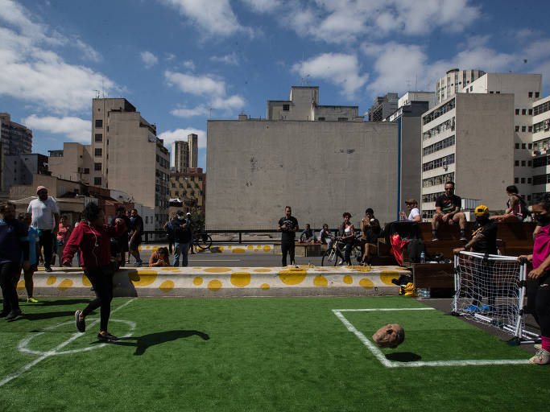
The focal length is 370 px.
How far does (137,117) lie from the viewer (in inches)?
2759

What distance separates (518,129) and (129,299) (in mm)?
81470

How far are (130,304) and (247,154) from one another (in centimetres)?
4925

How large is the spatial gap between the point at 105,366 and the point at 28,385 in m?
0.74

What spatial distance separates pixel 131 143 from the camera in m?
70.3

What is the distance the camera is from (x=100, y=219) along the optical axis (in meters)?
5.29

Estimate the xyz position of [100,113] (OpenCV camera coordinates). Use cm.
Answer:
(-3673, -1958, 7780)

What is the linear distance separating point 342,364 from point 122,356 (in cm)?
274

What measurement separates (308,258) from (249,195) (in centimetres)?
3805

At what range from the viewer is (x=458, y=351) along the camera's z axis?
4.74 meters

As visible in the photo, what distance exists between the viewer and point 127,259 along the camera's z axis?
14667 mm

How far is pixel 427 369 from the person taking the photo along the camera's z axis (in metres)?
4.18

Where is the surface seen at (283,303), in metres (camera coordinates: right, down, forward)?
(0.17, 2.02, 7.54)

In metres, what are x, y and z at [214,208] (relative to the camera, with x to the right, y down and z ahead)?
(-9.00, 0.42, 54.86)

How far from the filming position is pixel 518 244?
8.68m

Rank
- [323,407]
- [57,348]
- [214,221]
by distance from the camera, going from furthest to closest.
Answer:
[214,221], [57,348], [323,407]

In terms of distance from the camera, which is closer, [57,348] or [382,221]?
[57,348]

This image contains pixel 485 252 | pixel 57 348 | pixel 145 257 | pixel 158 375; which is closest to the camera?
pixel 158 375

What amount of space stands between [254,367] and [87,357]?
2125 mm

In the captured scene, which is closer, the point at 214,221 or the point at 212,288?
the point at 212,288

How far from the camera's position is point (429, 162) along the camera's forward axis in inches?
2798

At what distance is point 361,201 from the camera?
182 ft
